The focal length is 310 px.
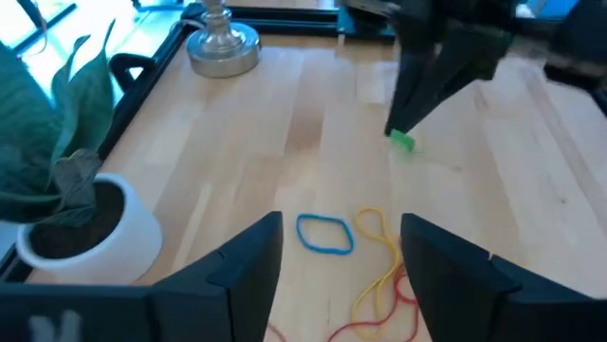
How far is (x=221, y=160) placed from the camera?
413 mm

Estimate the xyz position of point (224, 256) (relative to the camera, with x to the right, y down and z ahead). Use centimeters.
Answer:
(-1.9, 1.9, 7.1)

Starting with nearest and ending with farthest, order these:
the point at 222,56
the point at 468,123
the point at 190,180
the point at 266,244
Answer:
1. the point at 266,244
2. the point at 190,180
3. the point at 468,123
4. the point at 222,56

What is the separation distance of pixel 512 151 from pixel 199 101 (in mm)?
467

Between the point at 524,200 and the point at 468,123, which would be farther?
the point at 468,123

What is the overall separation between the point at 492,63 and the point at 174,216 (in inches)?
13.46

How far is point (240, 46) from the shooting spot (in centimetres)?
52.8

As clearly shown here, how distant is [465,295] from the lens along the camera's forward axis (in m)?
0.069

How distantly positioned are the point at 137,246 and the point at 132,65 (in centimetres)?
36.0

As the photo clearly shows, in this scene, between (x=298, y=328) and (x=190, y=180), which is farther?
(x=190, y=180)

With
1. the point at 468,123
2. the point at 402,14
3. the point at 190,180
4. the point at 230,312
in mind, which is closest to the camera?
the point at 230,312

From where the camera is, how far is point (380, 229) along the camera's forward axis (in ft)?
1.143

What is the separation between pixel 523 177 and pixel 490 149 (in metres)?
0.054

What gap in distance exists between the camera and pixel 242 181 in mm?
391

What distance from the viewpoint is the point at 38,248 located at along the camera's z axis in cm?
26.5

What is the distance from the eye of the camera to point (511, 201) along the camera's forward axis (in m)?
0.368

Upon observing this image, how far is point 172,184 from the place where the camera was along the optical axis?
1.275ft

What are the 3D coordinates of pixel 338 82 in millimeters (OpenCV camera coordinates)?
(54, -155, 517)

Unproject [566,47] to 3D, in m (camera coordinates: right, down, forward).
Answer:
(0.144, -0.070, 0.168)

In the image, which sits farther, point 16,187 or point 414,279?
point 16,187

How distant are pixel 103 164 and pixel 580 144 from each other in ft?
2.152

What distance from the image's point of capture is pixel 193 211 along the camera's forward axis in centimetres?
36.5

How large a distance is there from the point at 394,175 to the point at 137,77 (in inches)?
17.48
